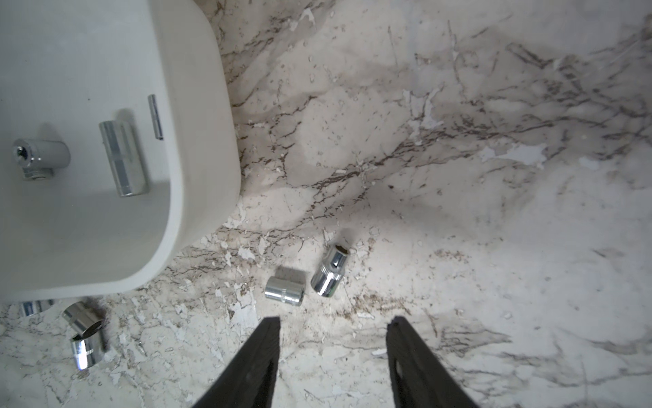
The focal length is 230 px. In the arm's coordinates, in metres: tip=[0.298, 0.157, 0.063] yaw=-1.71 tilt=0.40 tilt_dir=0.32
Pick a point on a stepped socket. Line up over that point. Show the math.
Stepped socket: at (329, 270)
Where the gripper would land: (341, 282)
Error right in the picture ≈ -0.007 m
Error up in the picture ≈ 0.008 m
Picture right, in the arm's axes = (cos(yaw), sin(yaw)) = (cos(-1.71), sin(-1.71)) = (-0.139, -0.990)
Picture up, in the arm's axes = (-sin(yaw), cos(yaw)) = (0.990, -0.139)
Move = error right × picture right + error up × picture up = -0.007 × (-0.139, -0.990) + 0.008 × (0.990, -0.139) = (0.009, 0.006) m
Goal = tip + move = (0.298, 0.157) + (0.009, 0.006) = (0.307, 0.163) m
Distance to move = √(0.009² + 0.006²) = 0.011 m
Lined up to begin with (within 0.02 m)? 0.011 < 0.02, so yes
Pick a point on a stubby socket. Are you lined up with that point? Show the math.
Stubby socket: at (285, 290)
Where the gripper would land: (341, 282)
Error right in the picture ≈ -0.037 m
Error up in the picture ≈ -0.009 m
Picture right, in the arm's axes = (cos(yaw), sin(yaw)) = (cos(-1.71), sin(-1.71)) = (-0.139, -0.990)
Picture up, in the arm's axes = (-sin(yaw), cos(yaw)) = (0.990, -0.139)
Move = error right × picture right + error up × picture up = -0.037 × (-0.139, -0.990) + (-0.009) × (0.990, -0.139) = (-0.004, 0.038) m
Goal = tip + move = (0.298, 0.157) + (-0.004, 0.038) = (0.294, 0.195) m
Distance to move = √((-0.004)² + 0.038²) = 0.038 m
Lined up (within 0.02 m)? 0.038 ≥ 0.02, so no
